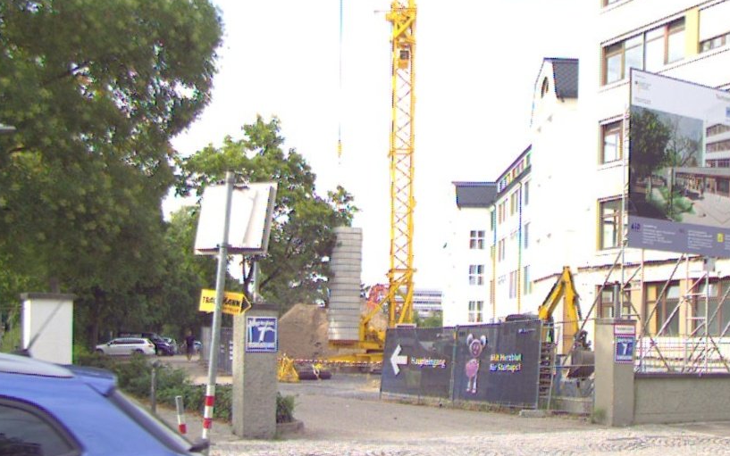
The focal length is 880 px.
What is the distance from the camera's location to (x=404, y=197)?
140 feet

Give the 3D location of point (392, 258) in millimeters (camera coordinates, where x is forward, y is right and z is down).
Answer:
(42604, 1312, 1460)

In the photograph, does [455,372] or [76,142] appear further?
[455,372]

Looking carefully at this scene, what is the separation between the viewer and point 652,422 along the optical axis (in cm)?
1620

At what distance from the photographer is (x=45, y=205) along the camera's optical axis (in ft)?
55.3

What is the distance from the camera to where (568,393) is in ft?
61.9

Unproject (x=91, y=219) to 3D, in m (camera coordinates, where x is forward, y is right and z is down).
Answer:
(17.80, -5.51, -0.16)

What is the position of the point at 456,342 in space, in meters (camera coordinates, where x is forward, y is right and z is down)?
(21.58, 2.25, 2.72)

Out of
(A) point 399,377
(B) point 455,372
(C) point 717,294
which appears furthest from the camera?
(C) point 717,294

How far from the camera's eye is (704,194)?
1931cm

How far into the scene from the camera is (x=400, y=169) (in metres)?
42.3

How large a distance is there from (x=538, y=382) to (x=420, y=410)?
5030mm

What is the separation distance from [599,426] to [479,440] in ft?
10.3

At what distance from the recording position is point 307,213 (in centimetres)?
3996

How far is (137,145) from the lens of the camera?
22857 mm

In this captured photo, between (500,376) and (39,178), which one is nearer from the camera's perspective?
(39,178)

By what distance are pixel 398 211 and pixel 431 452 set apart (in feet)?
100

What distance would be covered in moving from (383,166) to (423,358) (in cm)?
2049

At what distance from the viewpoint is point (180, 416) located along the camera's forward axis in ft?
9.42

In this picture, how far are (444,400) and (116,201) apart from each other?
871cm

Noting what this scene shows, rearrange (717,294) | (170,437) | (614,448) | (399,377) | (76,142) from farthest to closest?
(717,294), (399,377), (76,142), (614,448), (170,437)

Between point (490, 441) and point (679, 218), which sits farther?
point (679, 218)

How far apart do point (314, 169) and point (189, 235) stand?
35.4 m
